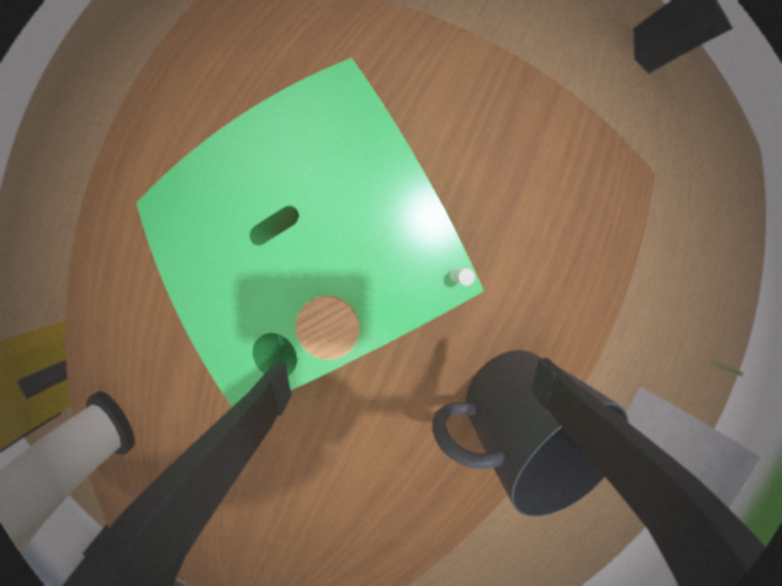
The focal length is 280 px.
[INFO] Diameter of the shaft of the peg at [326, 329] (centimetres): 3.6
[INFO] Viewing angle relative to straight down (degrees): 8
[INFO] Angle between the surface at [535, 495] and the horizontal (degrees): 90
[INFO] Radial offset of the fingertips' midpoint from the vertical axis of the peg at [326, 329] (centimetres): 4.6
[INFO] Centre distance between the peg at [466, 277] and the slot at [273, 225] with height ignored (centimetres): 11.1
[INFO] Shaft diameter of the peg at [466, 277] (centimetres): 0.9
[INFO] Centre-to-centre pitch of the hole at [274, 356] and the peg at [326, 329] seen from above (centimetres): 4.1
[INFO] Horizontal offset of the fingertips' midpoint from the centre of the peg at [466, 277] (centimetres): 5.2
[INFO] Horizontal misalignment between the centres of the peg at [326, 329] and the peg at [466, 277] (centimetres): 8.0
